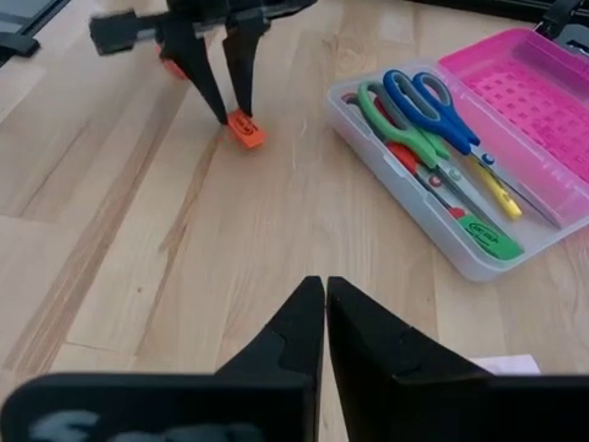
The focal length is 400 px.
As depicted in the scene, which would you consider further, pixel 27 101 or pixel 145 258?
pixel 27 101

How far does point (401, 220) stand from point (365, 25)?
0.307 m

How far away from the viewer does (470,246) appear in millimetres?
274

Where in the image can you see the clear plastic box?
(476,265)

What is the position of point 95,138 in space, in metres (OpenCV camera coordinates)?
(-0.172, -0.071, 0.337)

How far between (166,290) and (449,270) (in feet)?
0.673

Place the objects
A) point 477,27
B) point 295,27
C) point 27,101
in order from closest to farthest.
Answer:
point 27,101 → point 295,27 → point 477,27

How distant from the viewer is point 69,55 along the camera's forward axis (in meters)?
0.401

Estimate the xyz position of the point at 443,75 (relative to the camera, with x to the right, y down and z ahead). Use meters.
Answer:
(0.141, -0.138, 0.380)

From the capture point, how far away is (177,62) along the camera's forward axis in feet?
1.041

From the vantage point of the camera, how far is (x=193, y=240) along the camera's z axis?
28.9 centimetres

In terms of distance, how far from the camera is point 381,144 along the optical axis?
12.65 inches

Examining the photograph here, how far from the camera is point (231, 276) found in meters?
0.275

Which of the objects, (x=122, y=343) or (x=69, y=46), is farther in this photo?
(x=69, y=46)

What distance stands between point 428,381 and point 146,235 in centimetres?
26.6

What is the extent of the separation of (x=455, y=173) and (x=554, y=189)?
0.086m

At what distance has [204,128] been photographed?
360 millimetres

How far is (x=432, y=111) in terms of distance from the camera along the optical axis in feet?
1.138
